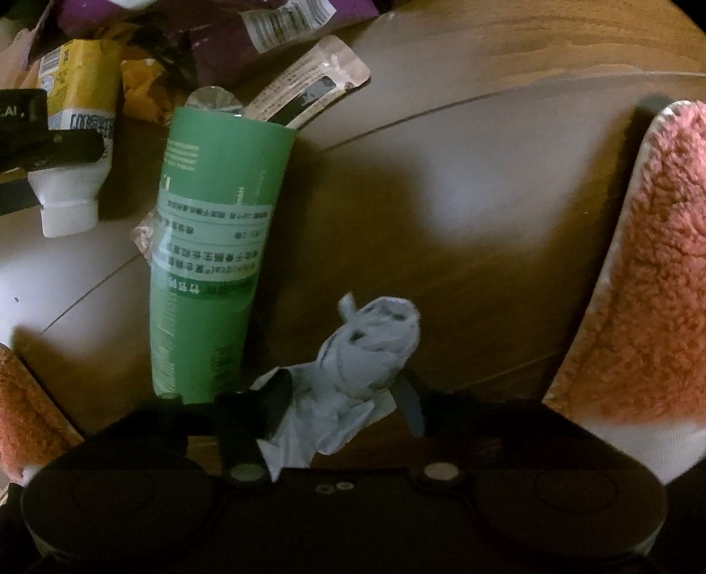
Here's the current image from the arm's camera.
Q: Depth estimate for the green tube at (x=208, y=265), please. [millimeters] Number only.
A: 120
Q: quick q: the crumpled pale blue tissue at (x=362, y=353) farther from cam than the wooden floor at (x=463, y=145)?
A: No
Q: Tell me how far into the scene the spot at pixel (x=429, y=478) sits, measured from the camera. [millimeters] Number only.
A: 55
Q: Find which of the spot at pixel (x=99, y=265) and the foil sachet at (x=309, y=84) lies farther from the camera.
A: spot at pixel (x=99, y=265)
